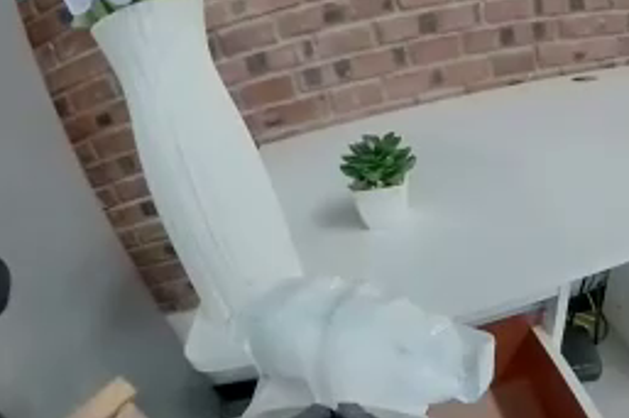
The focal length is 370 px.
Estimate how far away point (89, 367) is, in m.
0.600
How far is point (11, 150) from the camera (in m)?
0.522
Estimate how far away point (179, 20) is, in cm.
20.3
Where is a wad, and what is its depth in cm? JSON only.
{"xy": [368, 336], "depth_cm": 12.2}
